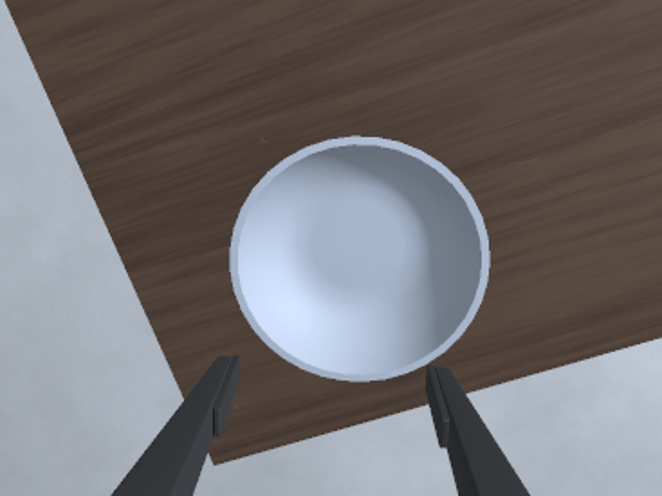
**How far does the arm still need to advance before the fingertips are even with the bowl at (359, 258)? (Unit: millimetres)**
100 millimeters.

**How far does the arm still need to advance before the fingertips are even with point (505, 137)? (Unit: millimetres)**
102 millimeters.

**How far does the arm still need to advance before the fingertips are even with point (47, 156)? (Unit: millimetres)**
102 millimeters.

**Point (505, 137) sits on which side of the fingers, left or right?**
Right.

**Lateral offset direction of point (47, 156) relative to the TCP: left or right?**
Left.

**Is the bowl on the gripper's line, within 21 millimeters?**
Yes.

